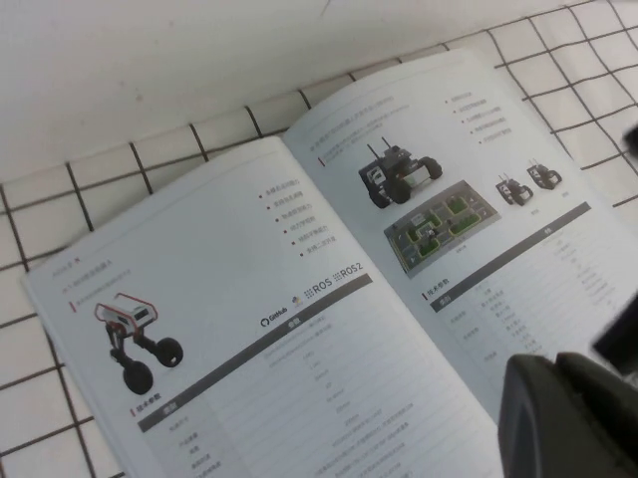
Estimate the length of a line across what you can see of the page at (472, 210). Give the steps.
Physical span ~ 26.1 cm
Edges: (371, 76), (581, 352)
Span in pixels = sqrt((581 - 371)**2 + (352 - 76)**2) = 347 px
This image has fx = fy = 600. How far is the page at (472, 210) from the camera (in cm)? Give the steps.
Distance from the camera = focal length * physical span / span in pixels = 600 * 26.1 / 347 = 45.1 cm
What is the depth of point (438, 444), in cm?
37.4
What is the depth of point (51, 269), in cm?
42.1
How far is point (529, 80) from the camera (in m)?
0.560
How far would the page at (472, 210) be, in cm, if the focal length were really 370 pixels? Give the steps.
Distance from the camera = focal length * physical span / span in pixels = 370 * 26.1 / 347 = 27.8 cm
